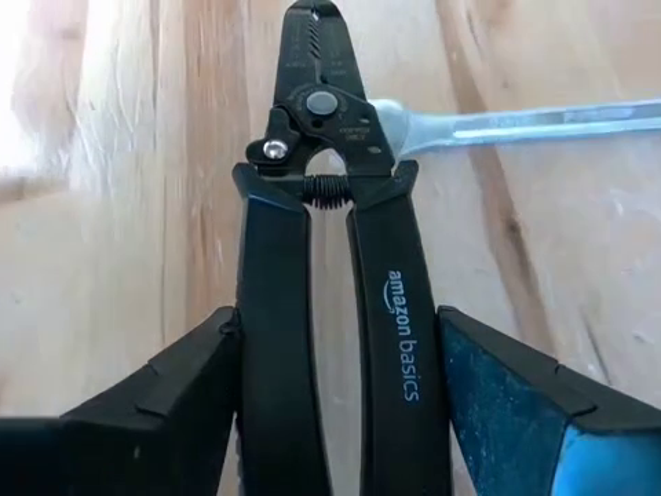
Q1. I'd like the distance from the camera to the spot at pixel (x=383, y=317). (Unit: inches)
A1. 4.0 in

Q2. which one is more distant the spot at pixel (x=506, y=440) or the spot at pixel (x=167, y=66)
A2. the spot at pixel (x=167, y=66)

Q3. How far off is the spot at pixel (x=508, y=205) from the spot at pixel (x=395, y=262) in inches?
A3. 2.3 in

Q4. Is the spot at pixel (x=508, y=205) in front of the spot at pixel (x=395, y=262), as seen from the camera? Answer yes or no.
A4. no

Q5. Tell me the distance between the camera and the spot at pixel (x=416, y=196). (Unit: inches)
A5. 6.1 in

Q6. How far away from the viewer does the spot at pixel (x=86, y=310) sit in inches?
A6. 6.6 in

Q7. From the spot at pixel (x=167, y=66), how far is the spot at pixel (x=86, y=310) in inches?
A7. 4.6 in

